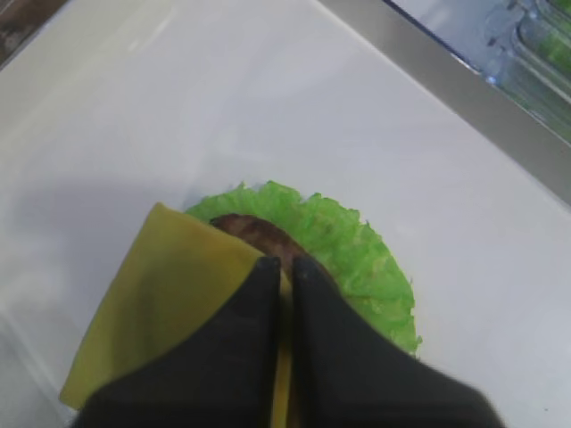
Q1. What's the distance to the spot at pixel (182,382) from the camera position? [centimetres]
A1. 5.8 centimetres

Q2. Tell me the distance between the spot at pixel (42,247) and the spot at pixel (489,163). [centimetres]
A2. 22.6 centimetres

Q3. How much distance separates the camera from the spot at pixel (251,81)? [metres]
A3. 0.229 metres

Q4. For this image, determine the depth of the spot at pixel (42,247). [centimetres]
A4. 22.8 centimetres

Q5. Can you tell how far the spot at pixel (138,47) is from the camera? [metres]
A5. 0.244 metres

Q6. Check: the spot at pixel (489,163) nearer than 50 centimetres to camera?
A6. Yep

